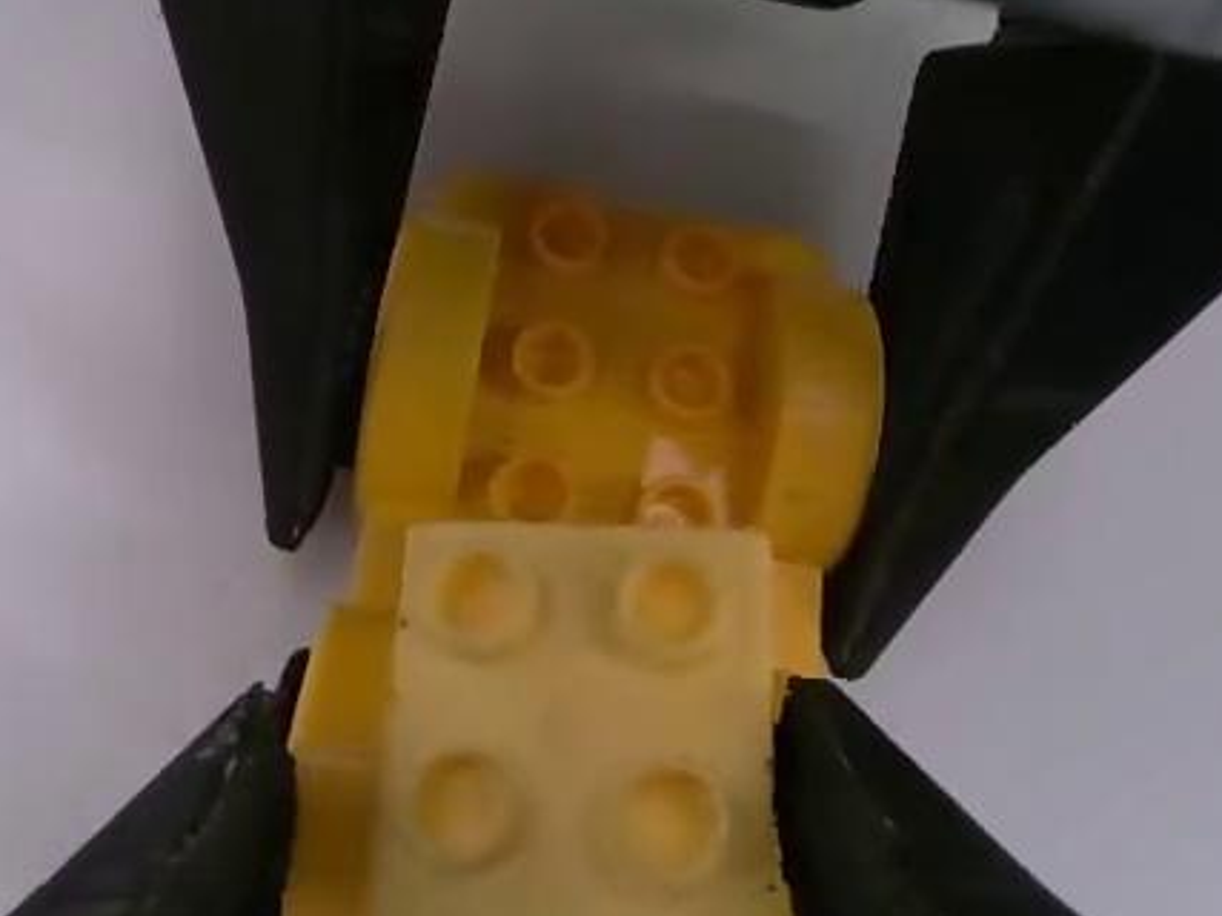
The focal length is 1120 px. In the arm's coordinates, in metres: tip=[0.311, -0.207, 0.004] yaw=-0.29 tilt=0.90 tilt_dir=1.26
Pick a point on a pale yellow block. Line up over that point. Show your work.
Pale yellow block: pixel (573, 797)
Spot straight below the gripper: (511, 751)
Error right in the picture ≈ 0.004 m
Error up in the picture ≈ -0.004 m
Picture right, in the arm's axes = (cos(yaw), sin(yaw)) = (cos(-0.29), sin(-0.29)) = (0.958, -0.286)
Picture up, in the arm's axes = (-sin(yaw), cos(yaw)) = (0.286, 0.958)
Move = error right × picture right + error up × picture up = 0.004 × (0.958, -0.286) + (-0.004) × (0.286, 0.958) = (0.003, -0.005) m
Goal = tip + move = (0.311, -0.207) + (0.003, -0.005) = (0.314, -0.212) m
Distance to move = √(0.003² + (-0.005)²) = 0.006 m
Lined up before the move (within 0.02 m)? 0.006 < 0.02, so yes
